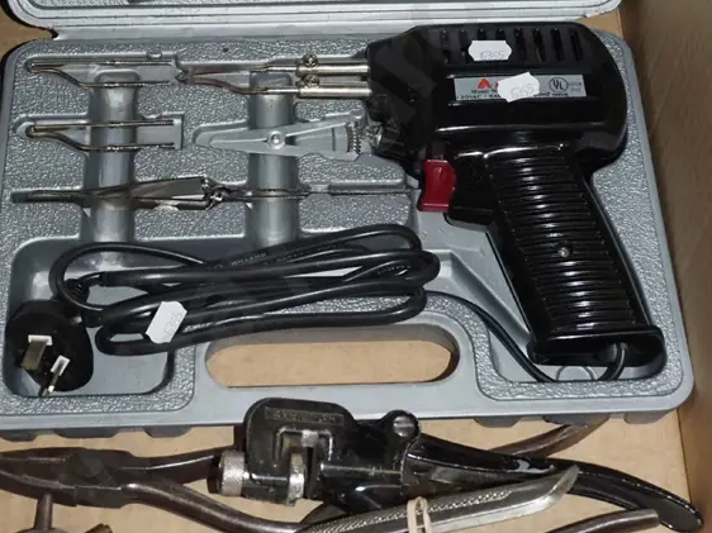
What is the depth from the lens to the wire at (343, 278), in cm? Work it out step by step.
Edge pixels: (51, 285), (487, 311)
Real size parallel to the image plane ≈ 17.1 cm
Apparent size = √((487 − 51)² + (311 − 285)²) = 437 px
Focal length ≈ 1420 px
Depth = focal length × real size ÷ apparent size = 1420 × 17.1 ÷ 437 = 55.6 cm
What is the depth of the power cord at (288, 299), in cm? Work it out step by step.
Edge pixels: (55, 295), (502, 325)
Real size parallel to the image plane ≈ 17.5 cm
Apparent size = √((502 − 55)² + (325 − 295)²) = 448 px
Depth = focal length × real size ÷ apparent size = 1420 × 17.5 ÷ 448 = 55.5 cm
